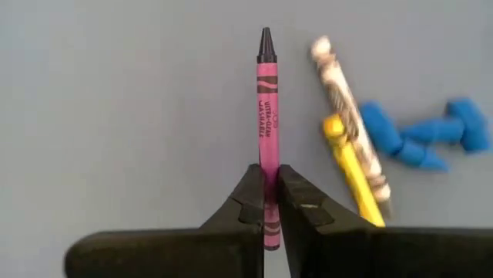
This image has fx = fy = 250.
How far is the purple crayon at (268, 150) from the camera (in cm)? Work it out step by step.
True span ≈ 8.6 cm
Endpoints: (266, 27), (271, 249)
Span in the image = √((271 − 266)² + (249 − 27)²) = 222 px
Depth = focal length × true span ÷ span in the image = 250 × 8.6 ÷ 222 = 9.7 cm
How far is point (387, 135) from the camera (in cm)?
11.1
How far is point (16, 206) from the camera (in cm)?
14.6
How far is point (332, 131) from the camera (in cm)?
11.2
